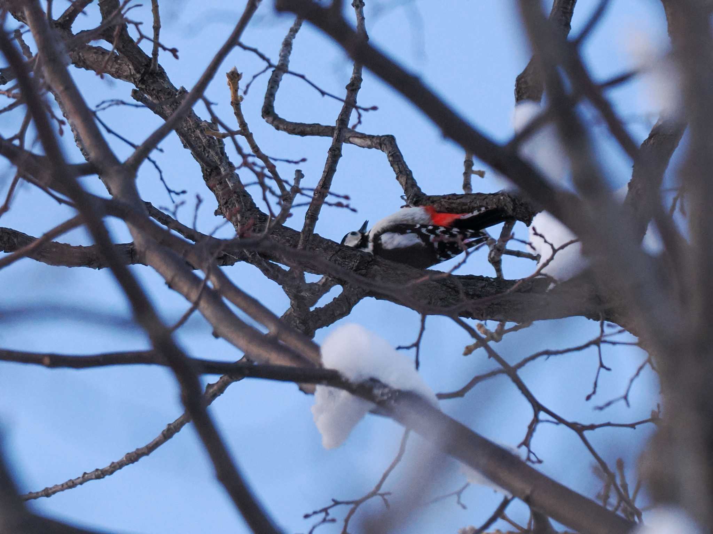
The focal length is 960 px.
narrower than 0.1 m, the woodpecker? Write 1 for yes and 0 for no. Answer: 1
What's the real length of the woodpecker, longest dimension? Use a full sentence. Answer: In the real world, the longest dimension of the woodpecker is about 0.21 m.
